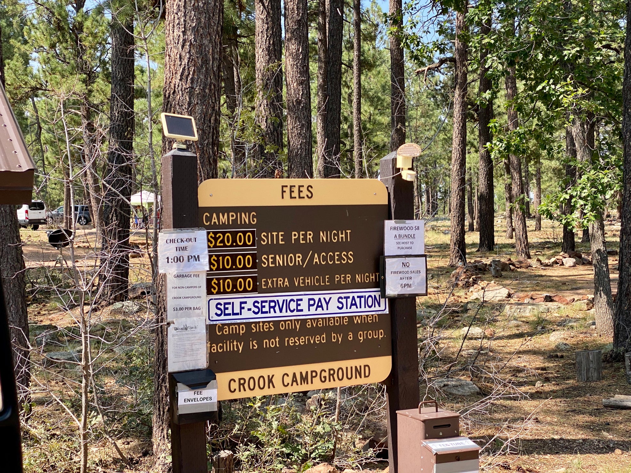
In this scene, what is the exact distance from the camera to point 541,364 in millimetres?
7891

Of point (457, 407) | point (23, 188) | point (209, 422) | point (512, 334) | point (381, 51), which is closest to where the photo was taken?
point (23, 188)

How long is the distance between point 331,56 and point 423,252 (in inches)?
443

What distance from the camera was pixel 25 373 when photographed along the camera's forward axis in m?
4.80

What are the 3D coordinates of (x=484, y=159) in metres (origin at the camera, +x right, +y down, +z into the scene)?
(5.79, -2.65, 19.14)

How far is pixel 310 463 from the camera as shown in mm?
4223

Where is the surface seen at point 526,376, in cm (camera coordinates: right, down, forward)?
(277, 185, 735)

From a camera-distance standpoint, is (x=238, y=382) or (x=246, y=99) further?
(x=246, y=99)

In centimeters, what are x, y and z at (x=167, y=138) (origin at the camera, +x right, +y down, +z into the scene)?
(-115, -76, 435)

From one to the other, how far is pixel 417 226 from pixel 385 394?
116cm

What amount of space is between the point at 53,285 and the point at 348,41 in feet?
68.3

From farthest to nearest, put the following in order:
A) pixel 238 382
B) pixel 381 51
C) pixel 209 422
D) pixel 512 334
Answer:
pixel 381 51 → pixel 512 334 → pixel 209 422 → pixel 238 382

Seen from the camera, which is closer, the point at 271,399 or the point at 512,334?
the point at 271,399

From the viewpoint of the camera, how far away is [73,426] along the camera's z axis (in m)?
4.73

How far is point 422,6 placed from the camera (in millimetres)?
11805

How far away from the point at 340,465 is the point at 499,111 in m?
27.8

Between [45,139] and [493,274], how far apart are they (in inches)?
704

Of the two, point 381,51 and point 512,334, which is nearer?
point 512,334

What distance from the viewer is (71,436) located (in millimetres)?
4578

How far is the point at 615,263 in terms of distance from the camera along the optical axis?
17125 millimetres

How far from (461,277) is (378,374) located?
35.1 feet

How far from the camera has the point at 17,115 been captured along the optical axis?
23.2 meters

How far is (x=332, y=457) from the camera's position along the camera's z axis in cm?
441
